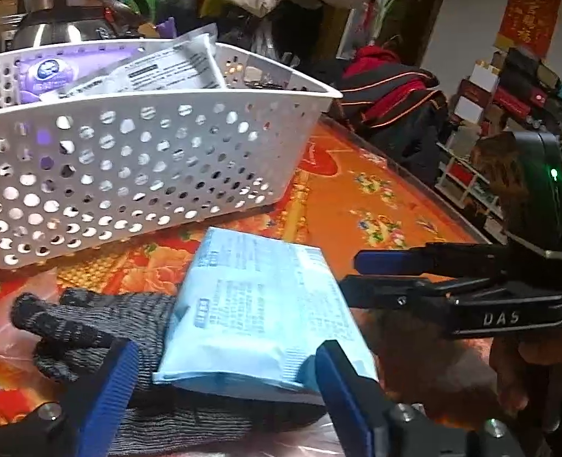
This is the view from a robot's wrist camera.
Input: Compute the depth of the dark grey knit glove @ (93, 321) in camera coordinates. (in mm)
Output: 142 millimeters.
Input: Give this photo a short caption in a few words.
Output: Blue pack beside a white basket
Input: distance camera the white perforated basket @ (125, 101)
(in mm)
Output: 170 millimeters.
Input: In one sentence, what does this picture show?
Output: A light blue soft pack lies on dark knitted fabric beside a white plastic basket on a table with a colourful floral covering, with black and blue gripper parts in view.
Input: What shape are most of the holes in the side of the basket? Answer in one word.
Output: Round
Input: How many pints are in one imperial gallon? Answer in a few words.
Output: Eight pints
